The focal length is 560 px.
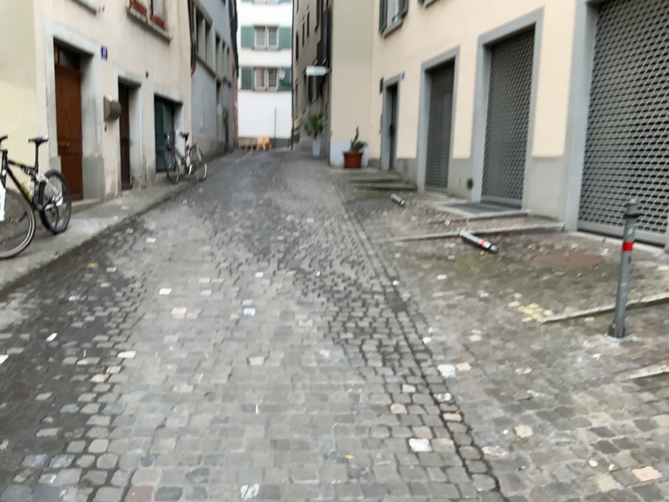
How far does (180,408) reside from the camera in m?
2.67

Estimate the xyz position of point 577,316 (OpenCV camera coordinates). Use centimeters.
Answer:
(168, 44, 379)

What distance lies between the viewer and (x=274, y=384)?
2938 millimetres

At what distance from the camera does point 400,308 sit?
4.14 meters

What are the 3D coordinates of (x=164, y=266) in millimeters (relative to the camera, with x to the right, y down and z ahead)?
(-1462, 137, 4992)

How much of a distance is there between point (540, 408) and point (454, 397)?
1.36 feet

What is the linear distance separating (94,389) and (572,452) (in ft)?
7.42

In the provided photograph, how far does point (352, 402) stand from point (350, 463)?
1.61 feet

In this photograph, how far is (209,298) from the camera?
13.7 ft

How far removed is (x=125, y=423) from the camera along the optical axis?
252 centimetres

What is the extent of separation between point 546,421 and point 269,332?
68.2 inches

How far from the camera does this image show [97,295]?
420 centimetres

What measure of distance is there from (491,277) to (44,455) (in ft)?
11.8

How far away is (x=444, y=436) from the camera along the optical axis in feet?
8.31

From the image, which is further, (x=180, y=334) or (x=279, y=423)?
(x=180, y=334)

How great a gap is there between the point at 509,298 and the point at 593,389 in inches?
53.9

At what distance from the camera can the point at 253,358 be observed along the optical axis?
323cm

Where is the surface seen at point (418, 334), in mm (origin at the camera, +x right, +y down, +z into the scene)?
(583, 545, 3668)

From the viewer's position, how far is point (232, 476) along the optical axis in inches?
86.5
